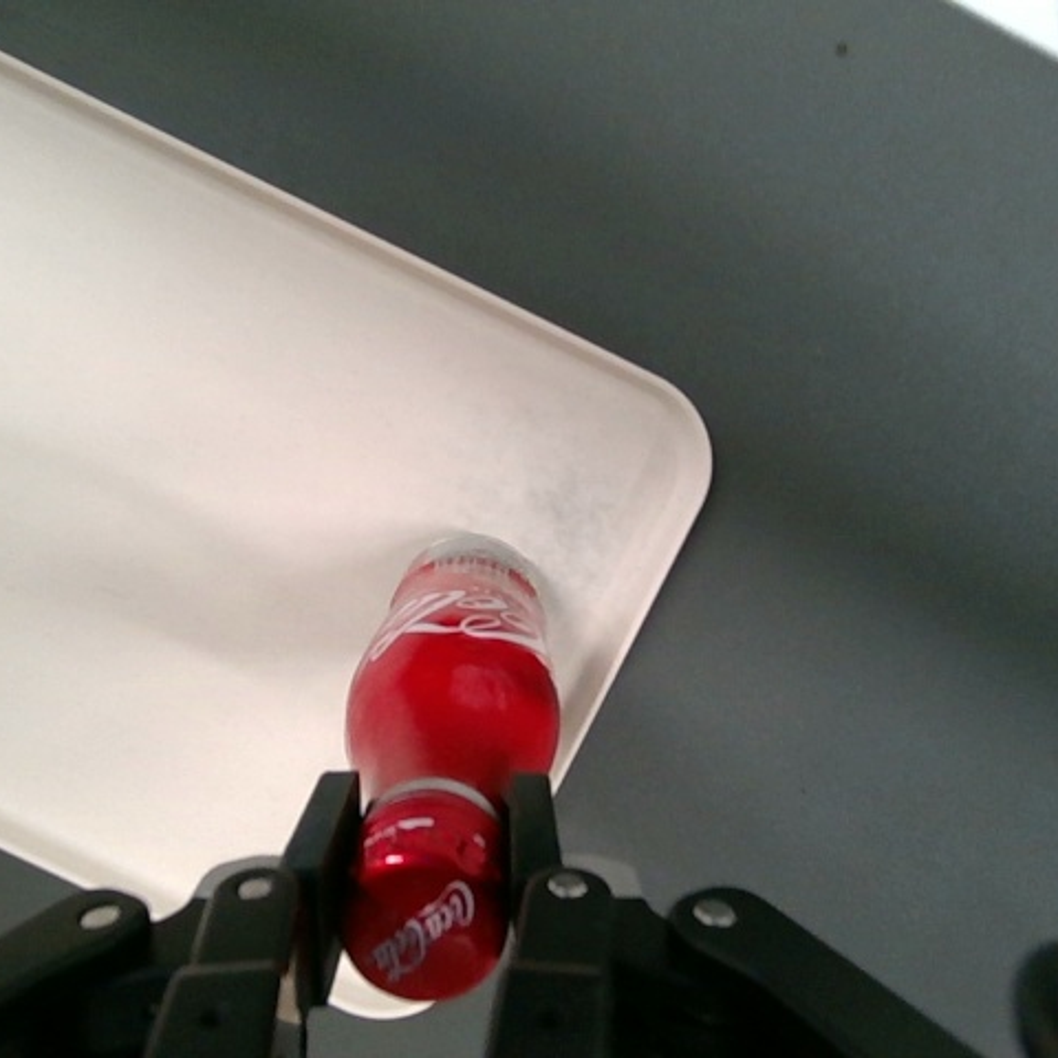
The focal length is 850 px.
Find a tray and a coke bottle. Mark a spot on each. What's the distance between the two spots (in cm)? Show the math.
Tray: at (120, 428), depth ≈ 31.8 cm
Coke bottle: at (452, 699), depth ≈ 17.4 cm
Difference across the image ≈ 14.8 cm
Depth difference = 31.8 − 17.4 = 14.4 cm
Total distance = √(difference across the image² + depth difference²) = √(14.8² + 14.4²) = 20.6 cm
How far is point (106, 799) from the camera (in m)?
0.327
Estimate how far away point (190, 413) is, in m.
0.317
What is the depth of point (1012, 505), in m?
0.323
